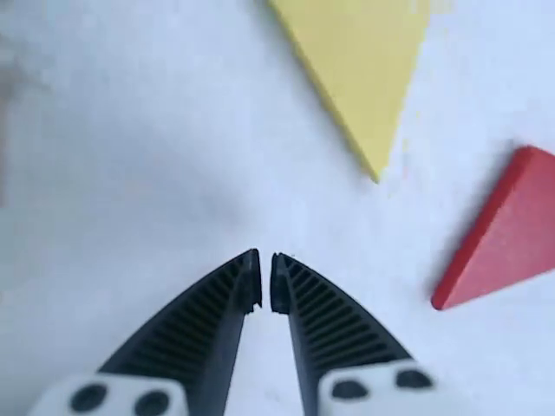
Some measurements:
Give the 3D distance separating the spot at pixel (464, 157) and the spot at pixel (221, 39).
99 mm
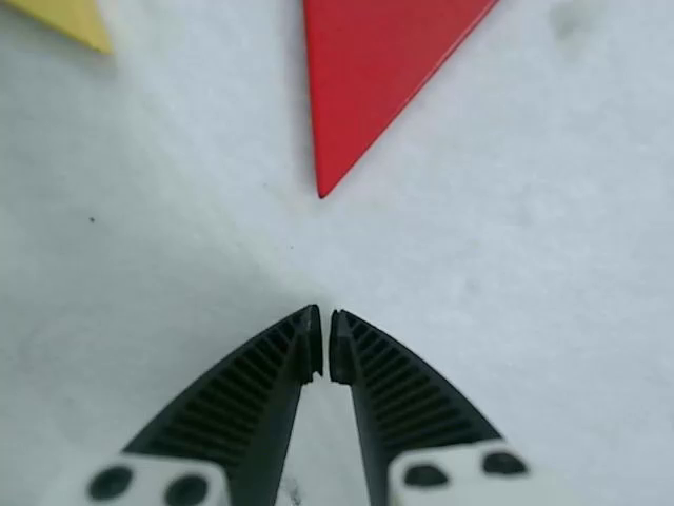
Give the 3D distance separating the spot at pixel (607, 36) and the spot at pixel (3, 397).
187 mm
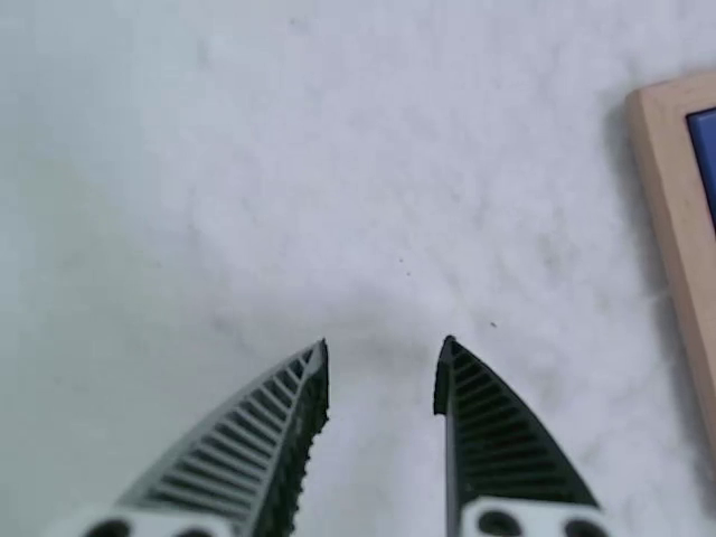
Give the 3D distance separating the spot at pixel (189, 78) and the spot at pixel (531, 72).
95 mm
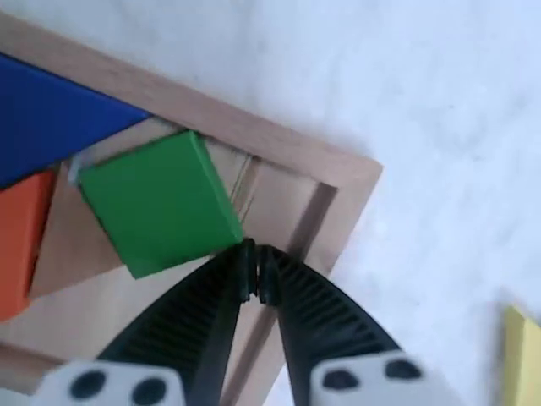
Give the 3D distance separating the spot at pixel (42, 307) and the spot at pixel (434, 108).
140 mm
